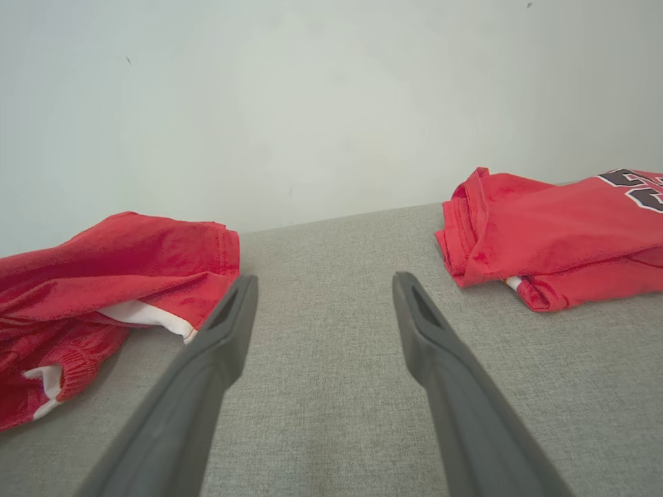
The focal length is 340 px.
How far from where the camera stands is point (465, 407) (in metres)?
0.063

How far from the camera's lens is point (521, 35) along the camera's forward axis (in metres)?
0.474

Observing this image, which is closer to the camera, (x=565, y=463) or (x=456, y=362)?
(x=456, y=362)

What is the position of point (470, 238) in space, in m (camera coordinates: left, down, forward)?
(-0.113, -0.008, 0.272)

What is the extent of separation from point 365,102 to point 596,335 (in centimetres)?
44.1

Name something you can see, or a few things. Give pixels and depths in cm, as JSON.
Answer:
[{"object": "garment", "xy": [54, 304], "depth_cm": 22.7}, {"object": "jersey", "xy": [585, 235], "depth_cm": 22.4}]

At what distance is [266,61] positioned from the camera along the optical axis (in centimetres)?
50.7

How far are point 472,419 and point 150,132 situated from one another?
0.633 metres

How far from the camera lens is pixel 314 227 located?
422 mm

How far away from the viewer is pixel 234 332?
8.3 centimetres

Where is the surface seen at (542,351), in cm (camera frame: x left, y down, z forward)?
(-12.6, 6.1, 19.2)

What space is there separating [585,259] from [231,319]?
23.7 centimetres

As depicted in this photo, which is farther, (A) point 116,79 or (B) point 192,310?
(A) point 116,79

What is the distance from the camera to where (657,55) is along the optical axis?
0.468m

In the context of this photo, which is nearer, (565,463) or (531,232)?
(565,463)

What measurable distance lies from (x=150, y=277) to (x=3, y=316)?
0.091m

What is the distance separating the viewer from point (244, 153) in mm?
568

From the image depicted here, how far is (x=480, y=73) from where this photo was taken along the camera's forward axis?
1.633ft
